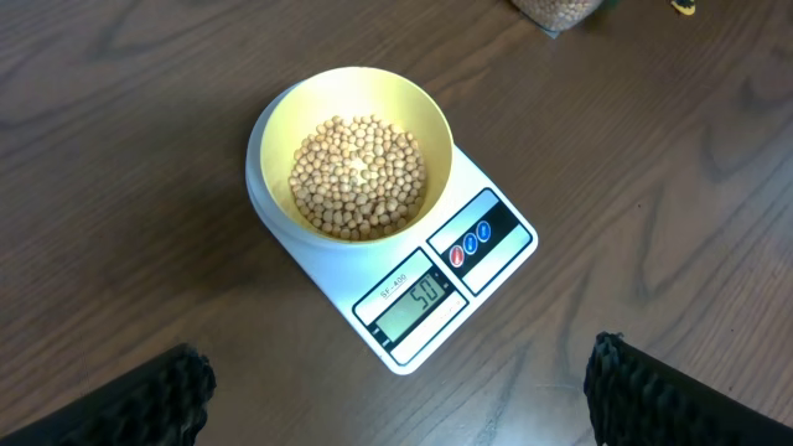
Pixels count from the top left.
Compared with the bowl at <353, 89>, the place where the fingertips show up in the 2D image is lower.
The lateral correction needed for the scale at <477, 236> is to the right.
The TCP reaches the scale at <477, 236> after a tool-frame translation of 0.059 m right, 0.071 m down and 0.201 m forward.
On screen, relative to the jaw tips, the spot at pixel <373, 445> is lower.
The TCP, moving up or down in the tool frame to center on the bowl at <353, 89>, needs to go 0.033 m up.
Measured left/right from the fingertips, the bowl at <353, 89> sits 0.032 m left.
